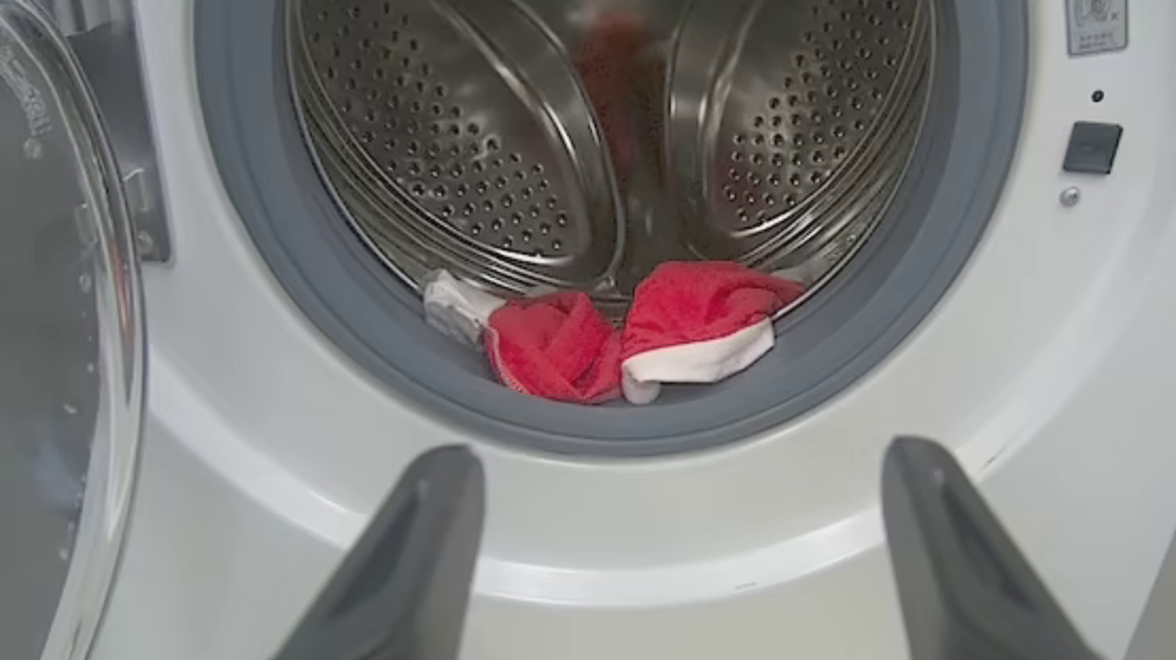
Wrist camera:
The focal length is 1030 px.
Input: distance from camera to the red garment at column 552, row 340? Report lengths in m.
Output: approximately 0.51 m
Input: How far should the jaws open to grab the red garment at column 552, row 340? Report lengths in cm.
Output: approximately 7 cm
